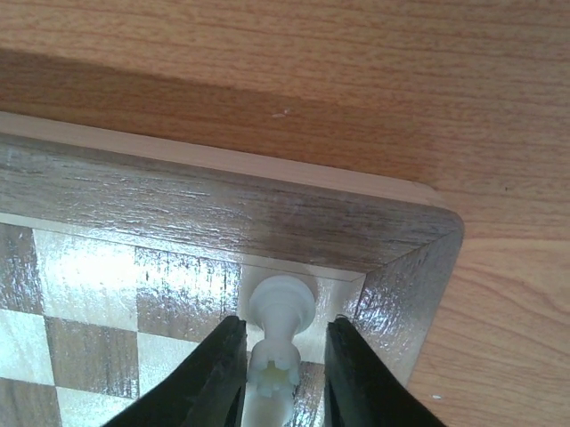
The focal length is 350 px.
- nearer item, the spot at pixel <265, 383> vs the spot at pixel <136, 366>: the spot at pixel <265, 383>
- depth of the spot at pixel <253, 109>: 10.3 cm
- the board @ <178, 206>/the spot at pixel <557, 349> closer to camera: the board @ <178, 206>
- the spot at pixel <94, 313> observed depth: 10.5 cm
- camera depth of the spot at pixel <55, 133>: 9.4 cm
